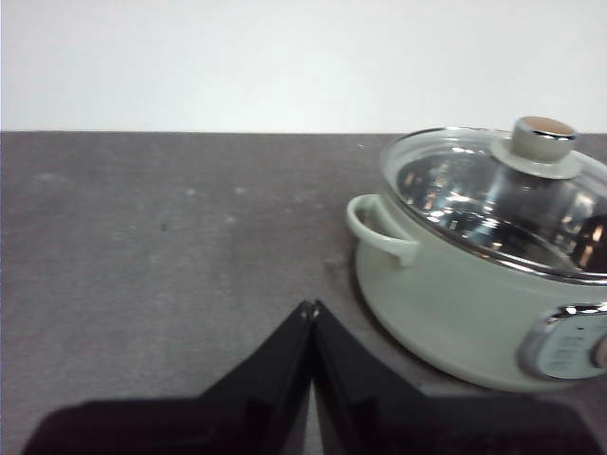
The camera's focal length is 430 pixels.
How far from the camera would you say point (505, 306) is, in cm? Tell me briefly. The distance from the camera to point (505, 306) is 29.0 centimetres.
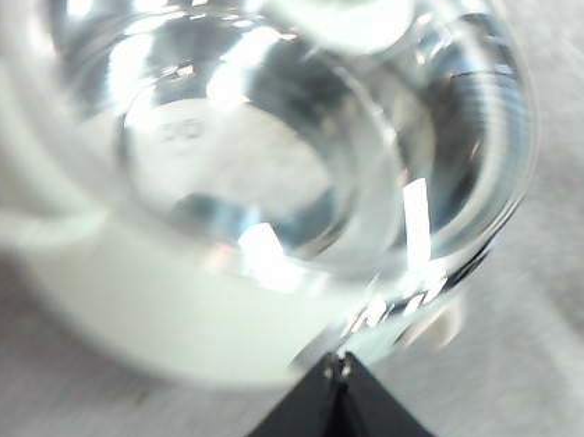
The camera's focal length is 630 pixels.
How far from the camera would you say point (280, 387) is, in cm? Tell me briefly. The distance from the camera to point (280, 387) is 34.3 centimetres.
